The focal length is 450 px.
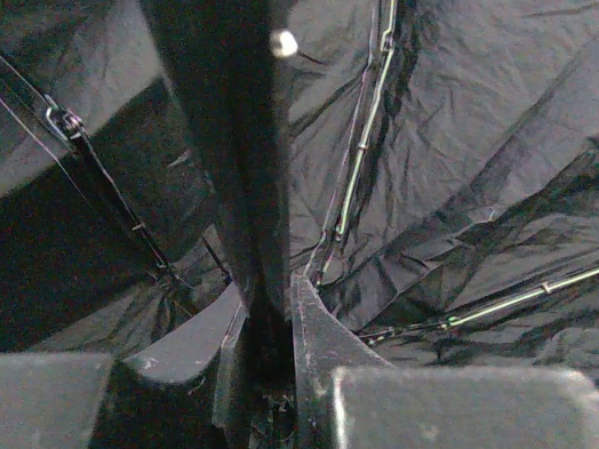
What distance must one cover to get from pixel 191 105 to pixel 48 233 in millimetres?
307

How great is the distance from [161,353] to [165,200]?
0.266 meters

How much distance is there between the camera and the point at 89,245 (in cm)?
32.2

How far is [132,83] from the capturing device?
1.042 ft

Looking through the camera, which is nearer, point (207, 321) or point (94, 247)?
point (207, 321)

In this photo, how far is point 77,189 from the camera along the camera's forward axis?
12.19 inches

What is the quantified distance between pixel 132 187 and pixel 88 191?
2.9 cm

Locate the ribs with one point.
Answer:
(365, 145)

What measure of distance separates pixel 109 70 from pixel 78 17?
0.148 feet

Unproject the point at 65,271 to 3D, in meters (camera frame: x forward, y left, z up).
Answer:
(0.320, 0.170, -0.034)

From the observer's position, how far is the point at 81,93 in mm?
312

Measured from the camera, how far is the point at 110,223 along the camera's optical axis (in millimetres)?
324

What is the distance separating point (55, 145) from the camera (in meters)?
0.304

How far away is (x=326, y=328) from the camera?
0.095 m

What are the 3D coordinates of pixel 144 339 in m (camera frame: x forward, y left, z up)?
(0.322, 0.113, -0.084)

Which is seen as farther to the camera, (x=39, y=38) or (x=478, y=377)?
(x=39, y=38)

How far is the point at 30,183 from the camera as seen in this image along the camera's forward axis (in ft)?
0.969

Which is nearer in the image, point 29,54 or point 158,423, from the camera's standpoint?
point 158,423
